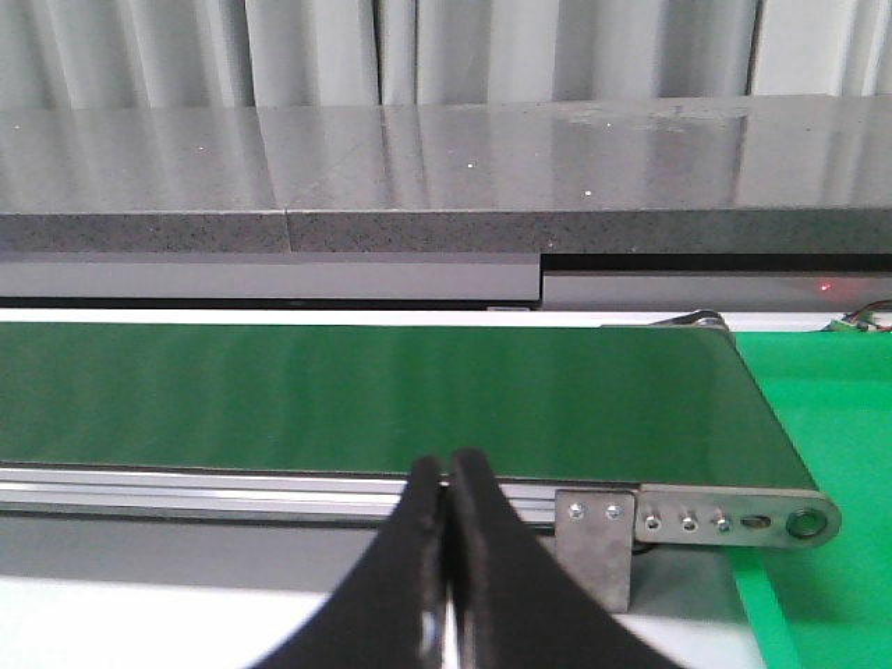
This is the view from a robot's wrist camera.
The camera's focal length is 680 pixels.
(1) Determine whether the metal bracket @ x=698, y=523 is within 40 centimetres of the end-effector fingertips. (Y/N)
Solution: Y
